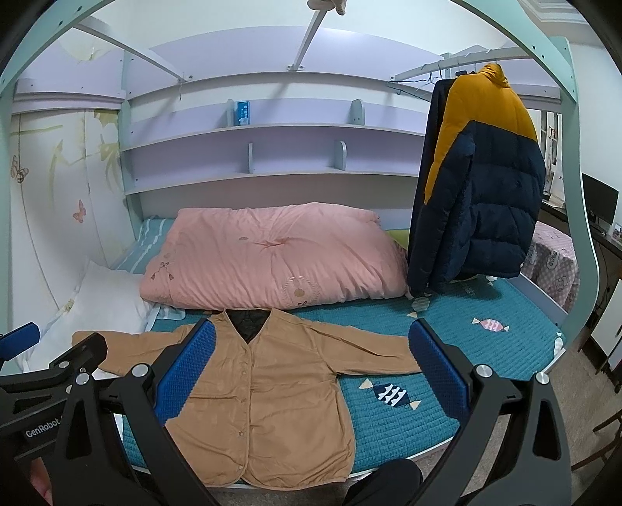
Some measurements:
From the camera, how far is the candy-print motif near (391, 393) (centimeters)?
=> 54.1 centimeters.
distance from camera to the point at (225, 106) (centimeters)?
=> 102.0 centimeters.
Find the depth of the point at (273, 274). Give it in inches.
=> 31.4 inches.
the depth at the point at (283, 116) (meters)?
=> 1.091 meters.
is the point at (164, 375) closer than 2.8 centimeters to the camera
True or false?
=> False.
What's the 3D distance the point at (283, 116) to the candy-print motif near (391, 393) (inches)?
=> 50.4 inches.
